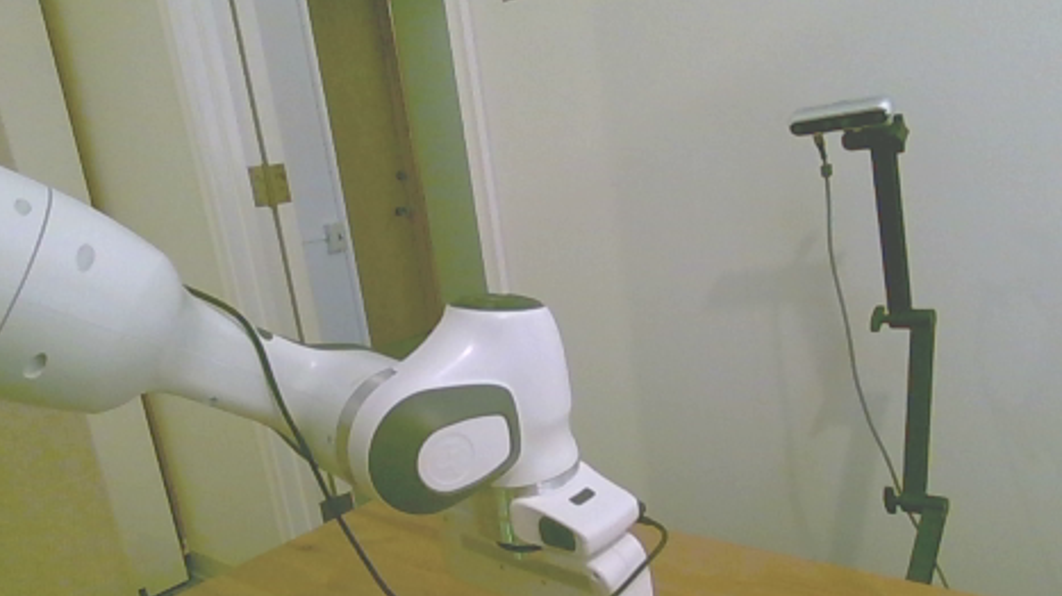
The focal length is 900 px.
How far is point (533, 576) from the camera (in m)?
0.693
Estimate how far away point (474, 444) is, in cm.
58.2
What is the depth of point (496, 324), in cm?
60.4
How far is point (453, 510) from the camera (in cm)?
73.3
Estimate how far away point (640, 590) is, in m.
0.648
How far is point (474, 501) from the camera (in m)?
0.670
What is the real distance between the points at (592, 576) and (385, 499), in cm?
16.7
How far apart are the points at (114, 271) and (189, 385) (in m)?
0.155
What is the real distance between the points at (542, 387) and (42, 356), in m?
0.309
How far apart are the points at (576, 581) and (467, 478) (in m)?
0.137
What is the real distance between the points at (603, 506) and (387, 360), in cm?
18.5
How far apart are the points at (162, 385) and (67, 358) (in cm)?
12.8
